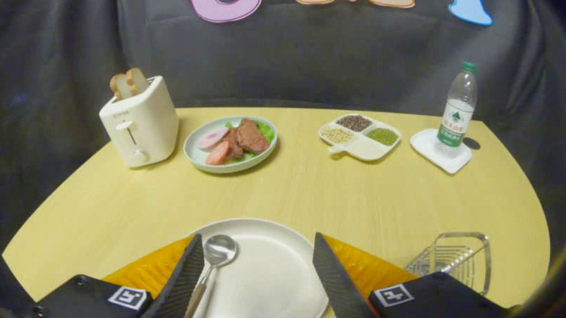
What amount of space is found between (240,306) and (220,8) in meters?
0.822

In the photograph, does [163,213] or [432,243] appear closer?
[432,243]

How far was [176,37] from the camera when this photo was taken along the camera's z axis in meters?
0.641

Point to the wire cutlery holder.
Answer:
(459,257)

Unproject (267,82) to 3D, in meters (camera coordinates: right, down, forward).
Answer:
(-0.048, -0.287, 0.715)

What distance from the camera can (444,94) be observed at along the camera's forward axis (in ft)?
1.861

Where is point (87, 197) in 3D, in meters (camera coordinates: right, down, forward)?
(-0.439, 0.107, 0.380)

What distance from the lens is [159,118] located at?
0.462 m

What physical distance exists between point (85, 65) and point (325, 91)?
0.922m

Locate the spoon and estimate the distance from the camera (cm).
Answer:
(221, 249), 27.8 cm

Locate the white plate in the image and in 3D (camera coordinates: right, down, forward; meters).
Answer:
(272, 306), at (-0.008, 0.200, 0.220)

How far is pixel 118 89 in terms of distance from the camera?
1.394 ft

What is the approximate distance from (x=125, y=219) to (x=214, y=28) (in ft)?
2.196

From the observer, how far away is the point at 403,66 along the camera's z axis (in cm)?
56.0

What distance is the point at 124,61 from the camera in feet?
2.360

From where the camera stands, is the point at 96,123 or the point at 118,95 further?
the point at 96,123

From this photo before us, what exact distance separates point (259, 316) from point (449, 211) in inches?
13.46

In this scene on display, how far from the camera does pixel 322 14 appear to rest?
20.40 inches

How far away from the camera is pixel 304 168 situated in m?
0.447

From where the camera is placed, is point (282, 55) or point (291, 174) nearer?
point (291, 174)
